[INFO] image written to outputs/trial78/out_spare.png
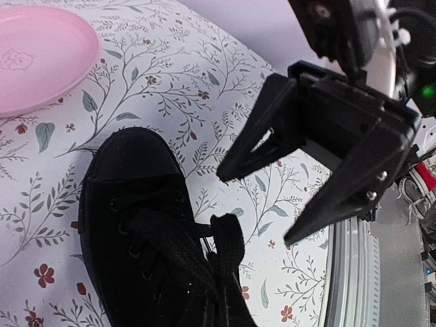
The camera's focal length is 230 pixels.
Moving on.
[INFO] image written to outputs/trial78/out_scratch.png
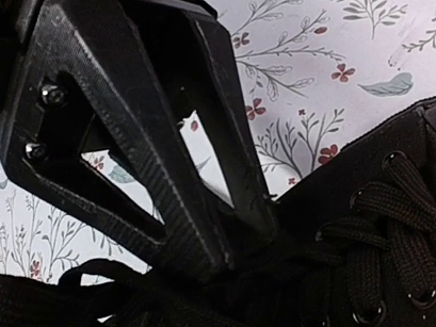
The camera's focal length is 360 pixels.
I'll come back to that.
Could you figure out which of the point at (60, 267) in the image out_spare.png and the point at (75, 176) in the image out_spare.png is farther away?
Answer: point at (75, 176) in the image out_spare.png
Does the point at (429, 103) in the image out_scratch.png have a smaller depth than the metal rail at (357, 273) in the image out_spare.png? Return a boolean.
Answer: True
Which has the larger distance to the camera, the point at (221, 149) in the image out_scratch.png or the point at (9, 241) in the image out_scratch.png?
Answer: point at (9, 241) in the image out_scratch.png
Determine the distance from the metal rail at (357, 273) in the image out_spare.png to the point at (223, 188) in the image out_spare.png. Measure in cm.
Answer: 26.7
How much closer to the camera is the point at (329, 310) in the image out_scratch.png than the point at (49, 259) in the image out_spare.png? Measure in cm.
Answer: 3.6
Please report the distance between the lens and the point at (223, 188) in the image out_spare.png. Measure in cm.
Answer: 24.6
